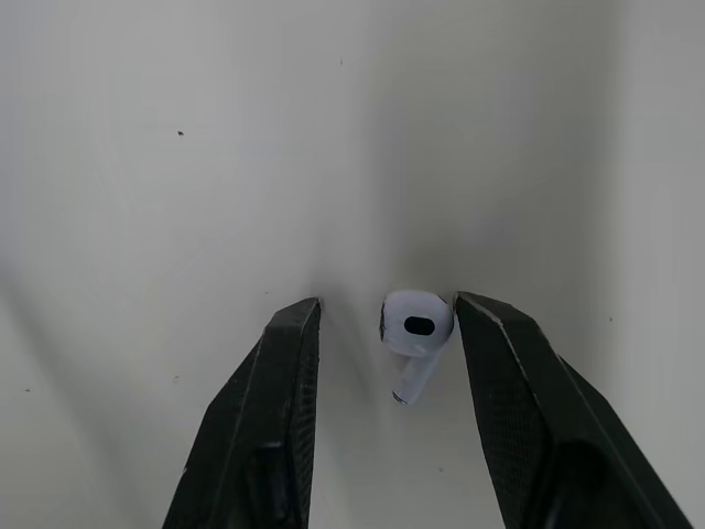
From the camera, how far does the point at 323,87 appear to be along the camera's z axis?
0.281 ft

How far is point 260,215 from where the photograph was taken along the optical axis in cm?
9.6

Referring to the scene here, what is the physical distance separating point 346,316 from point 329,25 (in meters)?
0.061

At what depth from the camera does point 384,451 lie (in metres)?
0.114

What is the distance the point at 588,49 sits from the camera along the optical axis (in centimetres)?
8.4

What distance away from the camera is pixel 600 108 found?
88mm

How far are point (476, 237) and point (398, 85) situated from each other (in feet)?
0.118

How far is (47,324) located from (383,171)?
0.299 feet

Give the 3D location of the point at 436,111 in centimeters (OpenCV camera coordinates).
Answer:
(1.7, -3.1, 8.7)

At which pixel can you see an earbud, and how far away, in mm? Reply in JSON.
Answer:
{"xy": [418, 332], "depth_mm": 98}

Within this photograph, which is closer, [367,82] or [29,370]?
[367,82]

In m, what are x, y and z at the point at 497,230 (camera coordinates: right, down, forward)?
(0.032, -0.008, 0.095)

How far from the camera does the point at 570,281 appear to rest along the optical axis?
0.325ft

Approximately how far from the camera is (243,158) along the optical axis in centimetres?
9.1

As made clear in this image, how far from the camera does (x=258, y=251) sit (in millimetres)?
99

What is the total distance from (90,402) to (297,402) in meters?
0.078
